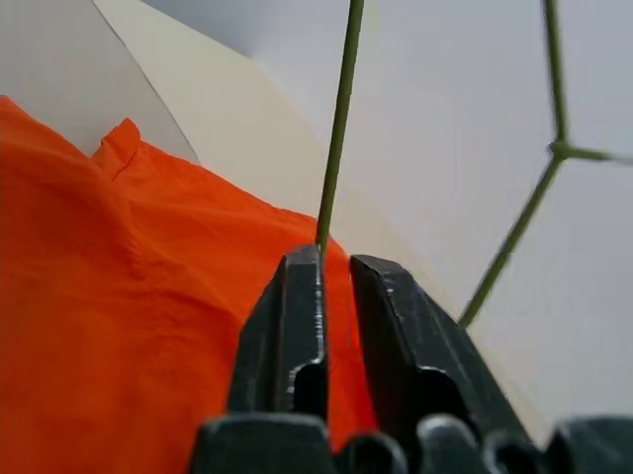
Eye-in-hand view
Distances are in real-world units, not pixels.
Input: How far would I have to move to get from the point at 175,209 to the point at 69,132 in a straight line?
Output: ~10.4 cm
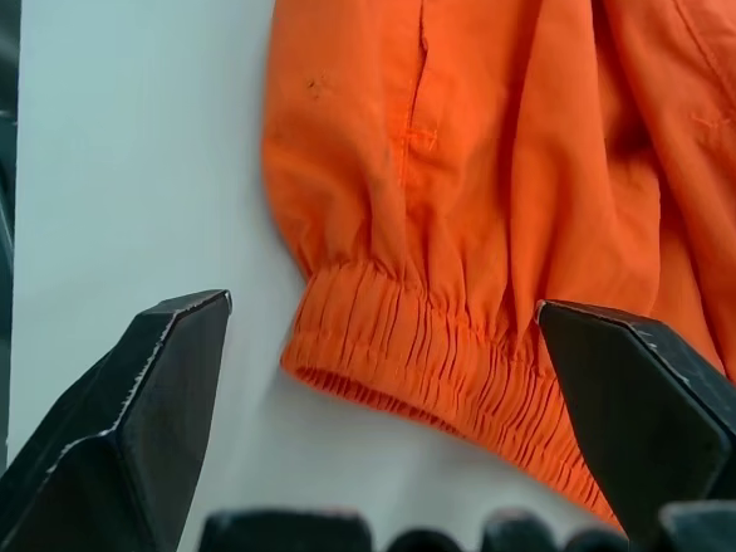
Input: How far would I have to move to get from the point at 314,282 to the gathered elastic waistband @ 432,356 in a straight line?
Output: ~3.1 cm
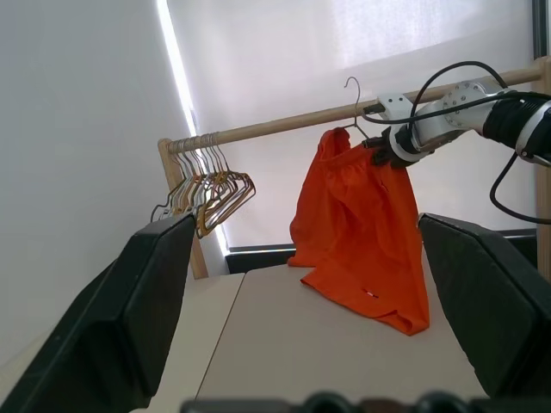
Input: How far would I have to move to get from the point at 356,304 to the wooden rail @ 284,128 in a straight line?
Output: ~40.2 cm
